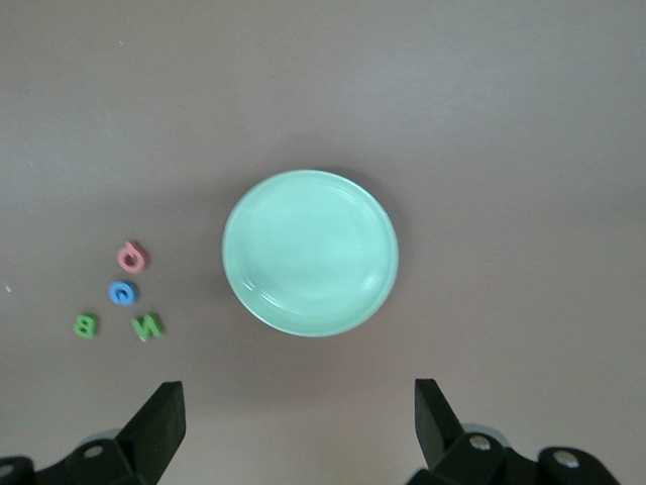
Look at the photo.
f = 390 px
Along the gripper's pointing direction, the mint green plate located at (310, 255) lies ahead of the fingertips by 0.308 metres.
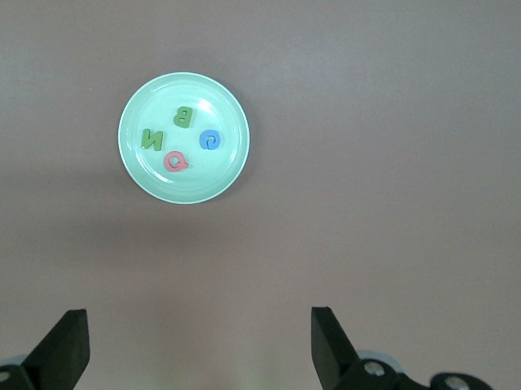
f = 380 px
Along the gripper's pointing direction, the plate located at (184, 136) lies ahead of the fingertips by 0.438 metres.
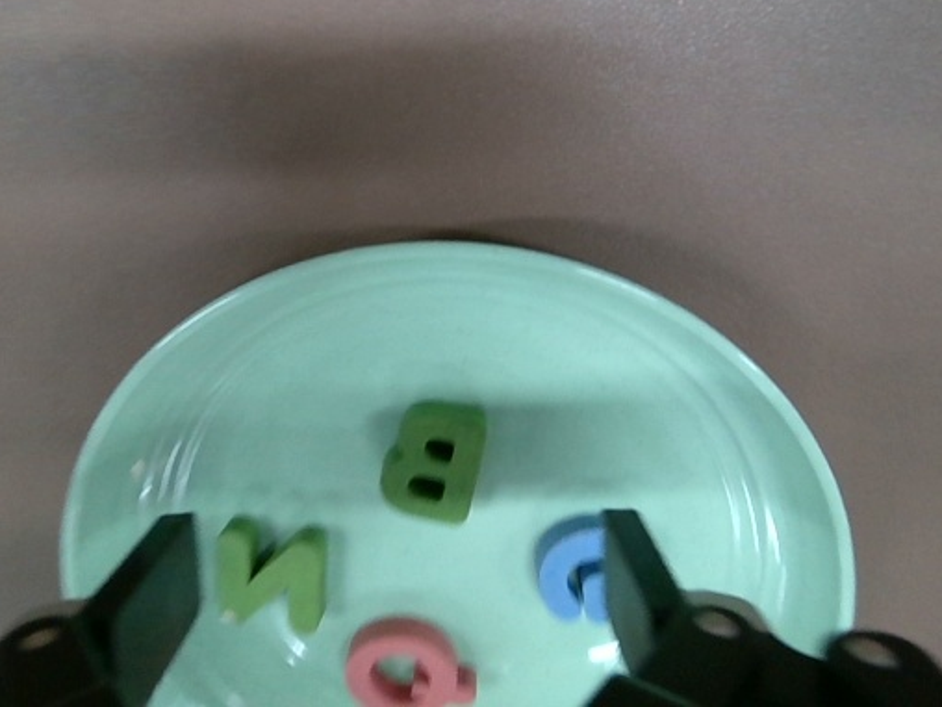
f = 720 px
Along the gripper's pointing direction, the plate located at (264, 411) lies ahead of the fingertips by 0.030 metres.
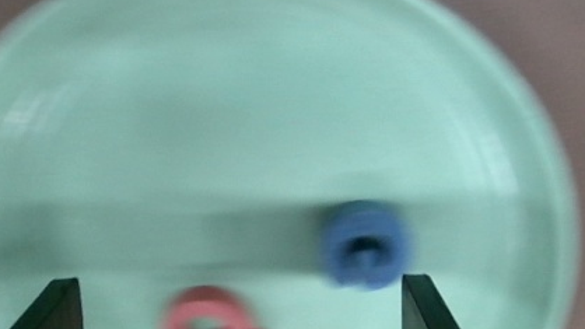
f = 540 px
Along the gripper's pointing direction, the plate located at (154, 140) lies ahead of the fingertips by 0.021 metres.
